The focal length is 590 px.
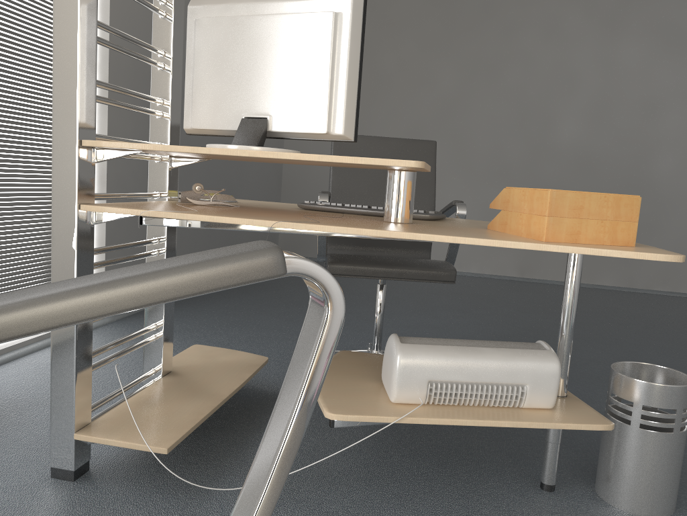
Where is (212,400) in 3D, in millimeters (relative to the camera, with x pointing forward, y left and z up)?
(1829, 403, -438)

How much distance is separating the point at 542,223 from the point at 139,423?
1175 mm

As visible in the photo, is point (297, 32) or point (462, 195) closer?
point (297, 32)

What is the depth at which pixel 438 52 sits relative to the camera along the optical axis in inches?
222

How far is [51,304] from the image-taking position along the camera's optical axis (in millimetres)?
353

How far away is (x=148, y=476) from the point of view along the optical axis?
1626 millimetres

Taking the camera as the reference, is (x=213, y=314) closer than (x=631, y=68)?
Yes

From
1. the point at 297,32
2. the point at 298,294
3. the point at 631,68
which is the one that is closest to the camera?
the point at 297,32

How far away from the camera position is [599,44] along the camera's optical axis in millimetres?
5374

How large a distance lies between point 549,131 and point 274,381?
4151 millimetres

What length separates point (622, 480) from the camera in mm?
1617

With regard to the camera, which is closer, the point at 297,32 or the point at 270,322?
the point at 297,32

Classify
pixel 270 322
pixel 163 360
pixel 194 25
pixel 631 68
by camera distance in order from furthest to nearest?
pixel 631 68, pixel 270 322, pixel 163 360, pixel 194 25

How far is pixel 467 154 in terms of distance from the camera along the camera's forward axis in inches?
224

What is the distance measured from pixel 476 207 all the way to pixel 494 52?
1442 mm

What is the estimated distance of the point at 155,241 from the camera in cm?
193

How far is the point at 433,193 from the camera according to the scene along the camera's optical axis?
2.69 m

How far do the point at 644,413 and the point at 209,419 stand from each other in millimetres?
1336

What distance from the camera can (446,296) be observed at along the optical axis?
15.1 feet

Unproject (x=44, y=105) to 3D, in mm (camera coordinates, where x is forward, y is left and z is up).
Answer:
(2656, 1334, 678)

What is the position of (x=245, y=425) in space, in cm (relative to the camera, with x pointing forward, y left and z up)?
(199, 33, -56)

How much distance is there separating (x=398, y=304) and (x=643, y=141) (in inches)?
117

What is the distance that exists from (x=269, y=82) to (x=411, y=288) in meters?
3.49
